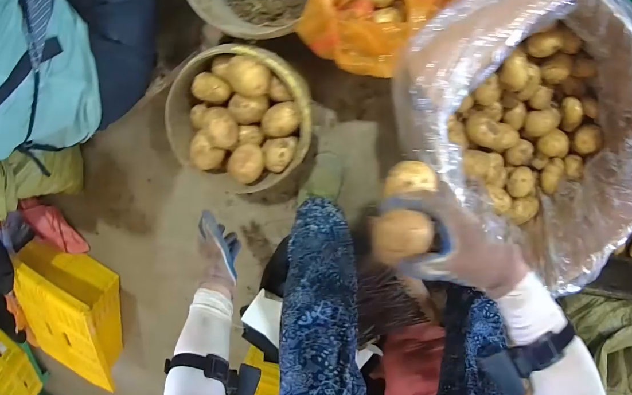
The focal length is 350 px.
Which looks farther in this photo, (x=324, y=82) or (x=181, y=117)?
(x=324, y=82)

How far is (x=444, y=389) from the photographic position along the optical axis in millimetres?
545

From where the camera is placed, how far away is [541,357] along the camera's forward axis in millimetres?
281

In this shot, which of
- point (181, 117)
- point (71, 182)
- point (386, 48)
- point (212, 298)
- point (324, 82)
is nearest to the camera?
point (212, 298)

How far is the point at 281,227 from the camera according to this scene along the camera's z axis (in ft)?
3.044

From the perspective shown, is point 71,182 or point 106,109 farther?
point 71,182

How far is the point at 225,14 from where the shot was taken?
543 mm

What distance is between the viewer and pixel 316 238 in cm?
76.7

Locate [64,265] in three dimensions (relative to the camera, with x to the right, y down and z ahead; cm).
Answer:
(-84.0, 26.9, 95.3)

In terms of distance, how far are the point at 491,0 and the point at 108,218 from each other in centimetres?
116.5

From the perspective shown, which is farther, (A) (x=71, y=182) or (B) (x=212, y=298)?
(A) (x=71, y=182)

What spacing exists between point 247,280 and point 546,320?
85.8 cm

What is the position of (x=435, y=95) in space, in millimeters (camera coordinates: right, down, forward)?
(149, -124, 408)

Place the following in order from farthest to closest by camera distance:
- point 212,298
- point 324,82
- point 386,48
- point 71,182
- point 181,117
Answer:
point 71,182 → point 324,82 → point 181,117 → point 386,48 → point 212,298

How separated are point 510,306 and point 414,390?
0.641 metres

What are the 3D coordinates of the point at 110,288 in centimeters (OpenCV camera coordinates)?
(-71.2, 34.5, 105.6)

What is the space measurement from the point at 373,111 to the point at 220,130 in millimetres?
375

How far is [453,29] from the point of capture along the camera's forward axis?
391 millimetres

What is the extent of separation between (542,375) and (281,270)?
65.5 cm

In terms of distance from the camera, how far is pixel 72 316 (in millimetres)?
834

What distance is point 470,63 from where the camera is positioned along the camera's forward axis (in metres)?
0.383

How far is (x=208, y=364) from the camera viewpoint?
38.7 cm

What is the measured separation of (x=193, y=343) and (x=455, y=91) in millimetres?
461
